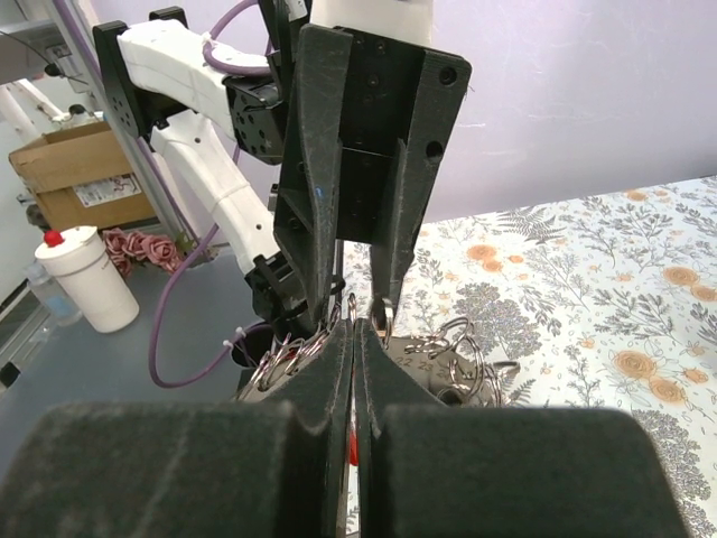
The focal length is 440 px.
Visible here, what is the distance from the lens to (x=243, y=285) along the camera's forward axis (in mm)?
757

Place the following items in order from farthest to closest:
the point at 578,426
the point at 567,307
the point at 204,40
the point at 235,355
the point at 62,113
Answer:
1. the point at 62,113
2. the point at 235,355
3. the point at 567,307
4. the point at 204,40
5. the point at 578,426

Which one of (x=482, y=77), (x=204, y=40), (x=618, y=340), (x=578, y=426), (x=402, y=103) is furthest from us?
(x=482, y=77)

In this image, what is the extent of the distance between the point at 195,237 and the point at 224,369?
0.327 meters

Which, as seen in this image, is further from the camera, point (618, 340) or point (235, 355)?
point (235, 355)

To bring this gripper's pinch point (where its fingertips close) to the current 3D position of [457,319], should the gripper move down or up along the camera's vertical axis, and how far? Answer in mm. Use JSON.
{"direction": "down", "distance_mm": 40}

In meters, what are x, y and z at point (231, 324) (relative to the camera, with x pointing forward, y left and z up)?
(0.674, 0.195, -0.078)

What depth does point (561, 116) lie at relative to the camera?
0.753 meters

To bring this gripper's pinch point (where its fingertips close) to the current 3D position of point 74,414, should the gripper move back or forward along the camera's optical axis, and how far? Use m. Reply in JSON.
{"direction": "back", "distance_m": 0.116}

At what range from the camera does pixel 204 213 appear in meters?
0.824

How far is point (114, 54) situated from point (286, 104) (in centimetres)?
24.7

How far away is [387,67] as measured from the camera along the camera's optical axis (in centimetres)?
19.1

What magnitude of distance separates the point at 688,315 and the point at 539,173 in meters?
0.381

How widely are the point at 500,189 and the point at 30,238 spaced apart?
2467 millimetres

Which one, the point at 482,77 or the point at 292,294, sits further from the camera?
the point at 482,77

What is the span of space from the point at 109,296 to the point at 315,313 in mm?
639

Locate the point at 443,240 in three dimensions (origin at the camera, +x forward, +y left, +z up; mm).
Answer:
(748, -143, 57)

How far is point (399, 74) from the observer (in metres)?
0.193

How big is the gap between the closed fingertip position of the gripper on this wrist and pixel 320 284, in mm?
30

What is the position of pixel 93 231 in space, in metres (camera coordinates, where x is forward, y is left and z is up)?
(0.652, 0.396, 0.063)

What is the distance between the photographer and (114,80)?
454 millimetres

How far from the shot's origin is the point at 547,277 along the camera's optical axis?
0.624 meters

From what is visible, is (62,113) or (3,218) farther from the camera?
(3,218)

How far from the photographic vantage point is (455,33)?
0.679 m

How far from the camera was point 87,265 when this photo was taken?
0.645 meters

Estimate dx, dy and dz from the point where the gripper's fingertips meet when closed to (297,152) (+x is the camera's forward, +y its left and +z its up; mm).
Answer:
(61, 28, 77)

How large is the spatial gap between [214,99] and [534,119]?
592 millimetres
